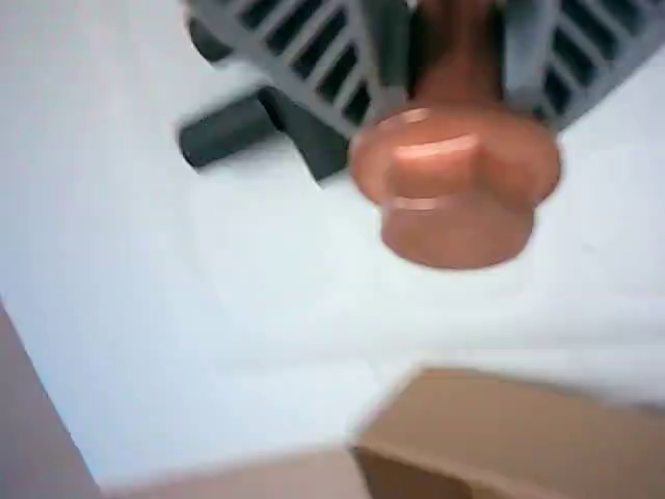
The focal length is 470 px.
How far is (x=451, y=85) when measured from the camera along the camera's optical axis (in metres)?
0.079

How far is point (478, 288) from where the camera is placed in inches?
12.91

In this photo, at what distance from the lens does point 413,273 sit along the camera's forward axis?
0.330m

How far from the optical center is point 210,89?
321 mm

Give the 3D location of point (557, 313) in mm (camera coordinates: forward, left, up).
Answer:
(332, -165, -49)

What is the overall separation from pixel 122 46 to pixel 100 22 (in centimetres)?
2.1

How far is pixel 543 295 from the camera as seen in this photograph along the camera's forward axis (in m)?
0.332

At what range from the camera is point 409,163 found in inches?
3.01

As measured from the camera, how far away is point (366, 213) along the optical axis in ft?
1.059

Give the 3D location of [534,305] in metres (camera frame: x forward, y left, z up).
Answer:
(0.331, -0.149, -0.043)

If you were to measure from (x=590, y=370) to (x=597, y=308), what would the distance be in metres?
0.045

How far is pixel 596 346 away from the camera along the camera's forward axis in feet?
1.099

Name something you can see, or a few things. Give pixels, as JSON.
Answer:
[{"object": "copper bolt", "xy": [454, 182]}]
